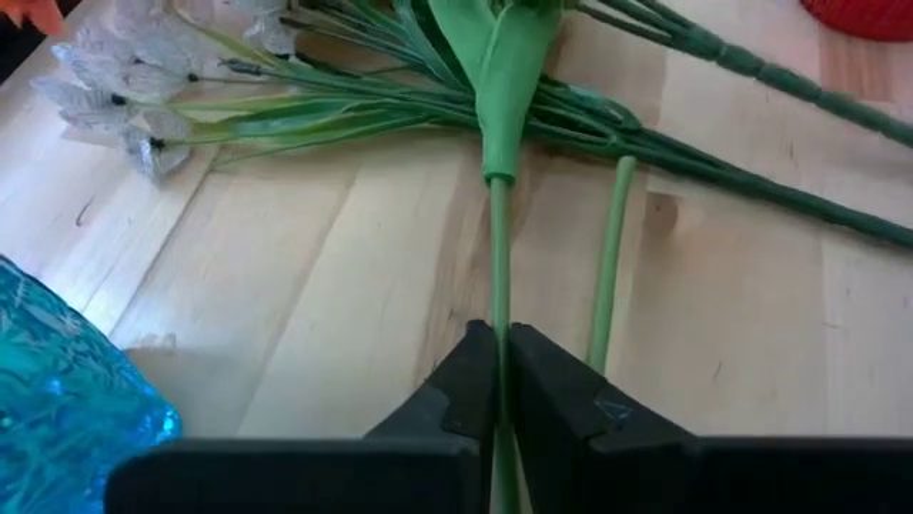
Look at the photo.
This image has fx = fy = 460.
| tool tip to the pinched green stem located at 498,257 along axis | 10 mm |
